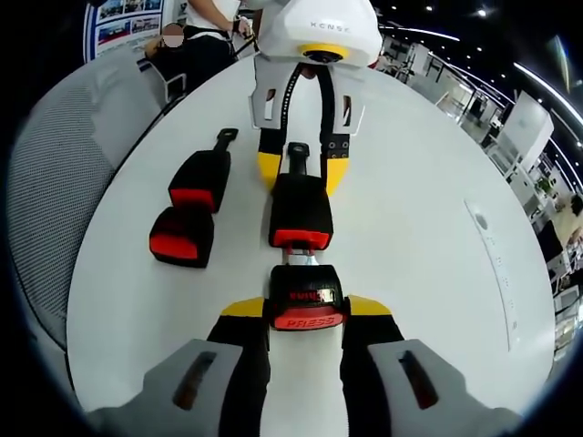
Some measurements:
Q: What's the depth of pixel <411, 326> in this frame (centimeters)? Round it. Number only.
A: 14
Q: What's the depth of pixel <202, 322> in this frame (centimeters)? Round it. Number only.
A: 12
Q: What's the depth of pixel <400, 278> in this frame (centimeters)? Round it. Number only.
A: 17
